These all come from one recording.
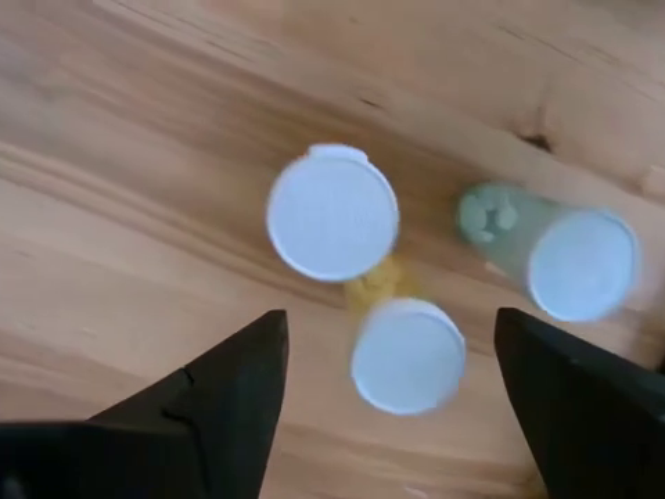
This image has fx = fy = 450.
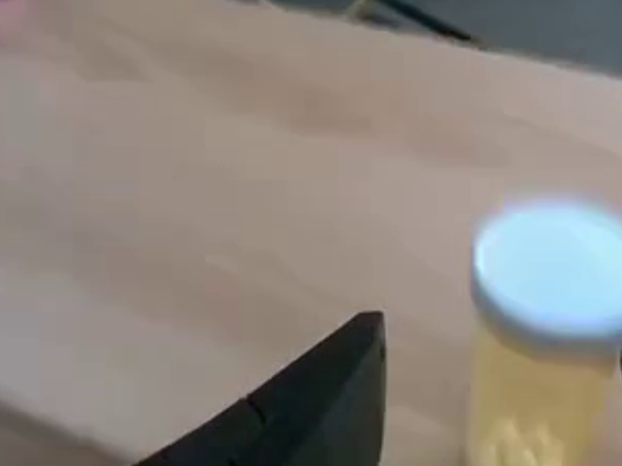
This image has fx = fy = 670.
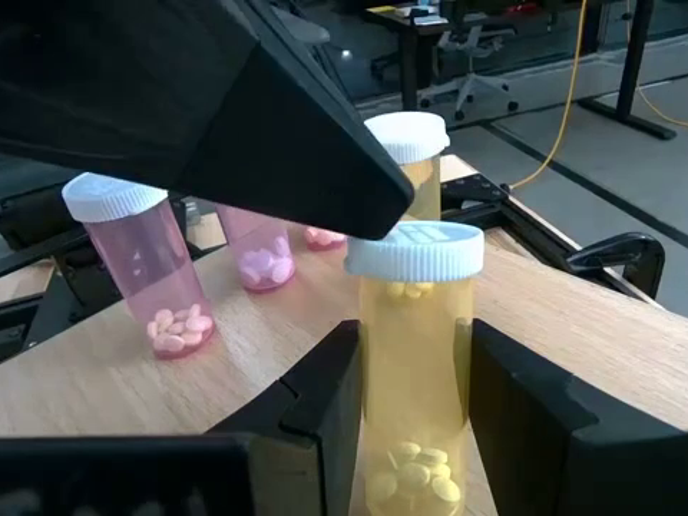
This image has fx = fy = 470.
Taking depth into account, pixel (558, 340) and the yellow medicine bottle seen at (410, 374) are 7.1 centimetres apart.
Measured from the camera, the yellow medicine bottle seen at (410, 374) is 9.0 centimetres away.
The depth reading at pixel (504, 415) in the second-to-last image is 10.6 centimetres.
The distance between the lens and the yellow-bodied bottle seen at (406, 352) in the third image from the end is 9.9 centimetres.
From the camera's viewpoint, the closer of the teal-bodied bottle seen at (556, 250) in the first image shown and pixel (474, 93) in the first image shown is the teal-bodied bottle seen at (556, 250) in the first image shown.
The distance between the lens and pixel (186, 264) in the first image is 15.9 centimetres.
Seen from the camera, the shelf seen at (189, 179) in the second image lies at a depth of 21.3 centimetres.
